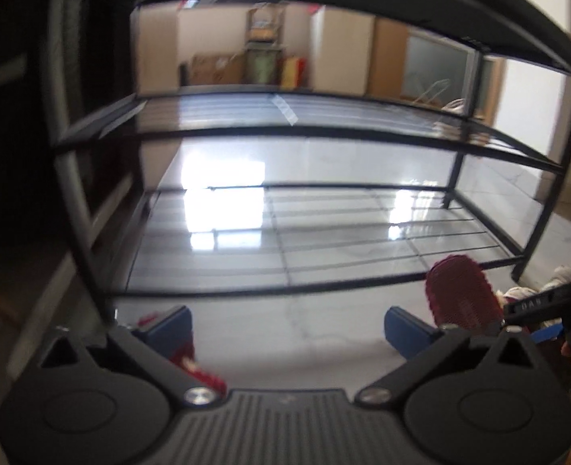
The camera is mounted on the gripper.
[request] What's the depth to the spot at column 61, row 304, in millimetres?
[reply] 368 mm
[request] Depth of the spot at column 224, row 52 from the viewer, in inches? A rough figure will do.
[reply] 85 in
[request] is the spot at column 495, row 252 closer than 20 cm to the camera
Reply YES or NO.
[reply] NO
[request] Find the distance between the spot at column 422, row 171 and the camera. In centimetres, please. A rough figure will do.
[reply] 93 cm
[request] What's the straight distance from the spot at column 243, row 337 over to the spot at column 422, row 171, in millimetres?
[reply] 843 mm
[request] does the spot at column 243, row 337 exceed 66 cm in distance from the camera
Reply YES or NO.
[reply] NO
